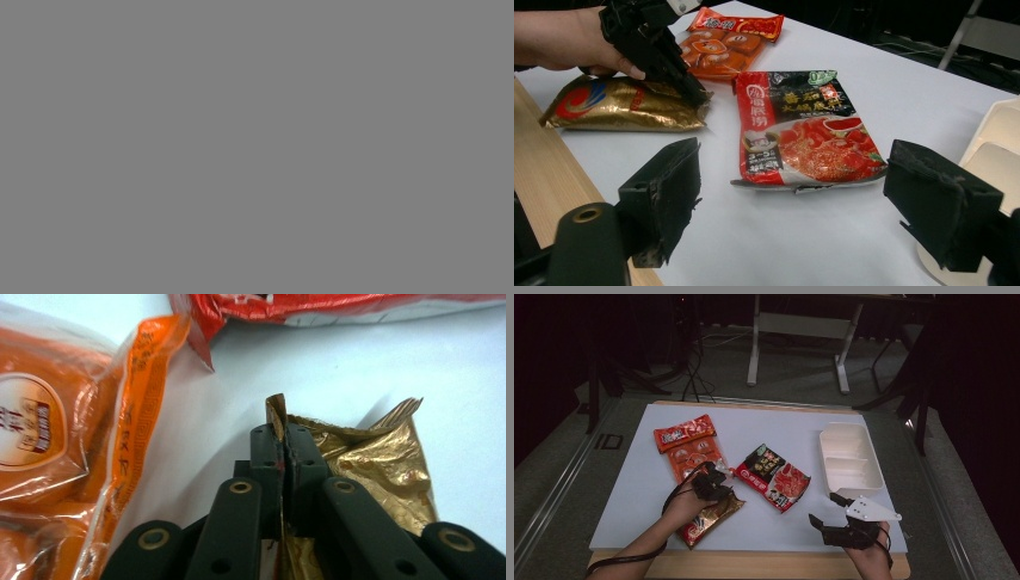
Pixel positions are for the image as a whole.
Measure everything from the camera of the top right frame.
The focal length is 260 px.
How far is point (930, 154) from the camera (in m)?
0.081
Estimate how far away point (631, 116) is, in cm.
29.6
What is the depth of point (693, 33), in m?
0.482
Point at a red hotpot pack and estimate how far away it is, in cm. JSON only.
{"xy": [801, 128], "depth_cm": 27.3}
